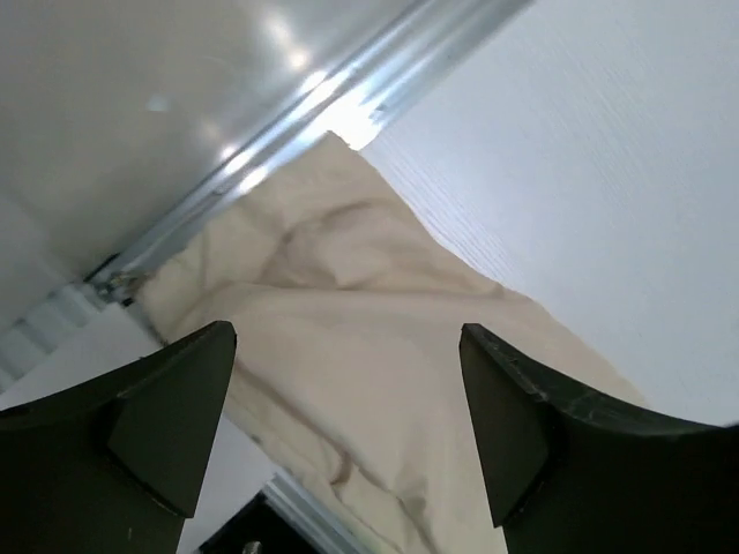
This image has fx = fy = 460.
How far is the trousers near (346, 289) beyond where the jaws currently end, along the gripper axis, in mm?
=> 148mm
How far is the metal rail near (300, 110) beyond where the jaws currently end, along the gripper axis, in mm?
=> 284mm
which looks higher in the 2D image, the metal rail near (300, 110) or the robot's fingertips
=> the metal rail near (300, 110)
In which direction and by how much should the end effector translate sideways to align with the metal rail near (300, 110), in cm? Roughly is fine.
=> 5cm left
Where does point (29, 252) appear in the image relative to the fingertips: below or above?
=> above
